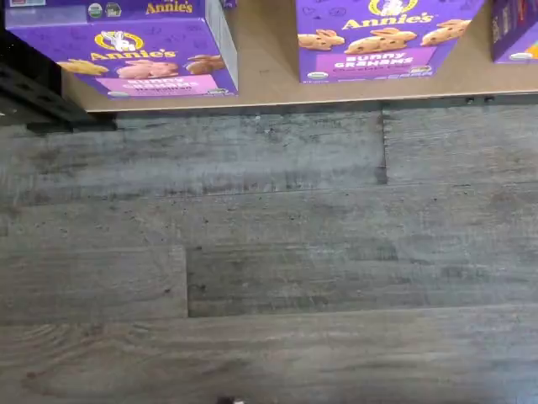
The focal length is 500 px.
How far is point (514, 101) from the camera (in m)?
0.59
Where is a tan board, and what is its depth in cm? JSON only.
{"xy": [262, 23], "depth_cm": 54.2}
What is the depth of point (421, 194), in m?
0.59
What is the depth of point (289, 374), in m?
0.58
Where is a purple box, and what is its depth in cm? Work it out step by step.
Position in the image: (351, 39)
Endpoints: (298, 41), (456, 41)
Apparent size = 456 - 298 = 158 px
Actual size ~ 13.7 cm
Depth = focal length * actual size / apparent size = 500 * 13.7 / 158 = 43.4 cm
